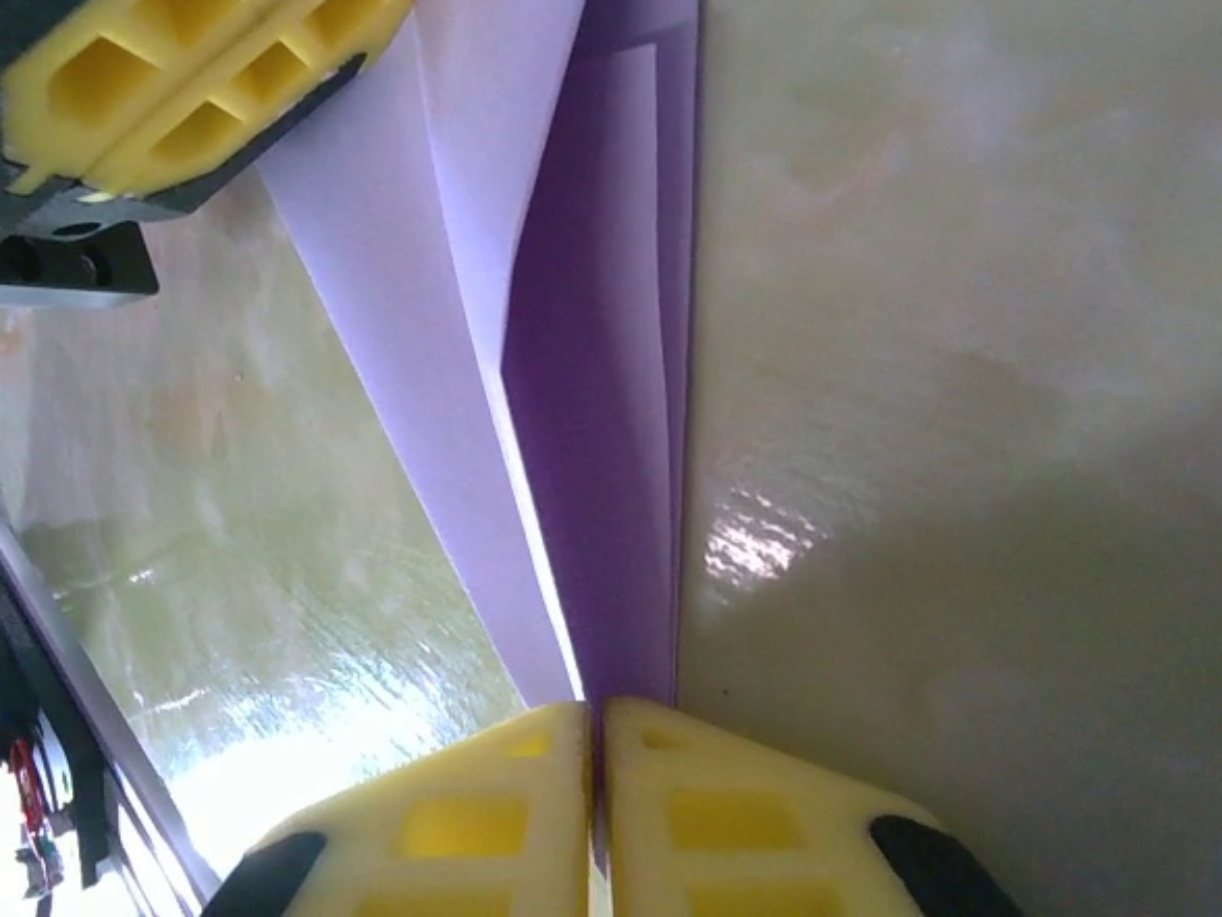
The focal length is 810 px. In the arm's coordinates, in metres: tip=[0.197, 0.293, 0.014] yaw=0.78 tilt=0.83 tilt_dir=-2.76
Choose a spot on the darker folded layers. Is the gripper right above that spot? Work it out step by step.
Darker folded layers: pixel (607, 356)
Where the gripper would land: (622, 722)
Offset right in the image ≈ 0.002 m
Offset up in the image ≈ 0.043 m
Image right, in the arm's axes = (cos(yaw), sin(yaw)) = (cos(0.78), sin(0.78)) = (0.711, 0.703)
Image up, in the arm's axes = (-sin(yaw), cos(yaw)) = (-0.703, 0.711)
Move = offset right · image right + offset up · image up = 0.002 · (0.711, 0.703) + 0.043 · (-0.703, 0.711) = (-0.029, 0.032) m
Goal = tip + move = (0.197, 0.293) + (-0.029, 0.032) = (0.168, 0.325) m
Length of the move = √((-0.029)² + 0.032²) = 0.043 m
Lined up (within 0.02 m)? 0.043 ≥ 0.02, so no
